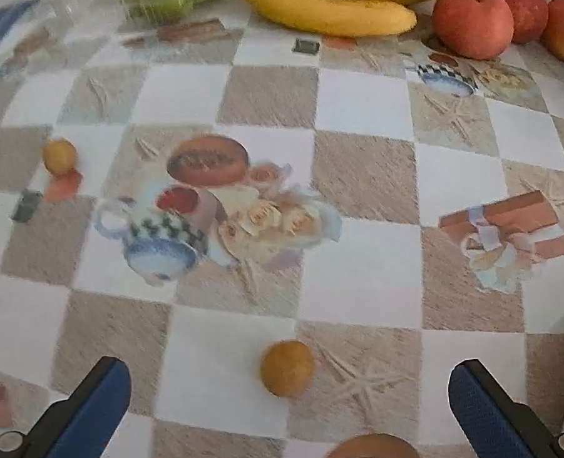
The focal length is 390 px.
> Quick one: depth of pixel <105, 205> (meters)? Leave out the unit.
0.221
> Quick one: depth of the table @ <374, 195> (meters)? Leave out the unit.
0.220
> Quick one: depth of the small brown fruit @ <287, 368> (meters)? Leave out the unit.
0.157
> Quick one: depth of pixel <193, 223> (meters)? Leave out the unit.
0.214
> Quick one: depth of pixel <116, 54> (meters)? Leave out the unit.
0.286
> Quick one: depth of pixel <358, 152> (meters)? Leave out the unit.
0.233
